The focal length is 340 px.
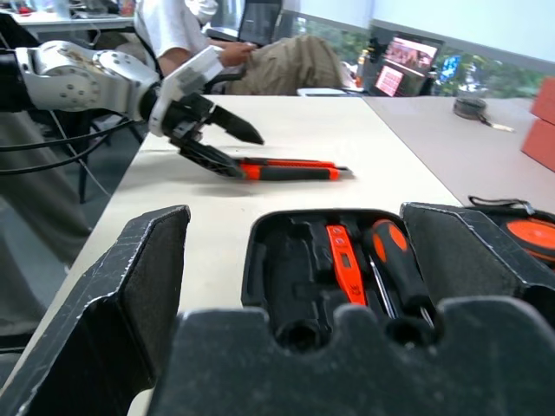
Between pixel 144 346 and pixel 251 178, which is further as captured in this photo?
pixel 251 178

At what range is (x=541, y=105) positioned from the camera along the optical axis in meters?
0.469

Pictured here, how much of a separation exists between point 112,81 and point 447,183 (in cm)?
40.2

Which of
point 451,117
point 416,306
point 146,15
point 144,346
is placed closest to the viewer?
point 144,346

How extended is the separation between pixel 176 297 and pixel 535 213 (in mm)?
342

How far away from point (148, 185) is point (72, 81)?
12.5 cm

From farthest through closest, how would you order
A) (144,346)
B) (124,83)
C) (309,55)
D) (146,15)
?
1. (309,55)
2. (146,15)
3. (124,83)
4. (144,346)

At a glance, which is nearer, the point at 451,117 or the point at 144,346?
the point at 144,346

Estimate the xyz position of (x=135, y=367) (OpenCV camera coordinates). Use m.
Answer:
(-0.026, 0.031, 0.064)

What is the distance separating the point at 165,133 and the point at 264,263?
195mm

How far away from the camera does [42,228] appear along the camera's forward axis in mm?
1025

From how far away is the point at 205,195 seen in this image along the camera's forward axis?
0.374 metres

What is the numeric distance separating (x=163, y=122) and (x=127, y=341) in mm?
331

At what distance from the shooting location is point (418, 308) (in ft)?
0.757

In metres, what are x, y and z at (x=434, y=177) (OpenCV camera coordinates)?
(0.207, -0.037, 0.436)

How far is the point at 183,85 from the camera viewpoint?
0.342 metres

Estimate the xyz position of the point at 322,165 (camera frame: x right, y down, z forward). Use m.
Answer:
(0.059, -0.050, 0.419)

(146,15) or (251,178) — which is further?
(146,15)

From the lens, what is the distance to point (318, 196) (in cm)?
38.6

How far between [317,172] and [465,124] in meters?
0.364

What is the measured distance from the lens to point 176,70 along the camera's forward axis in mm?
334

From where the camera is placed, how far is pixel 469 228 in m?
0.070

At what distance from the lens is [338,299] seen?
23.3 cm
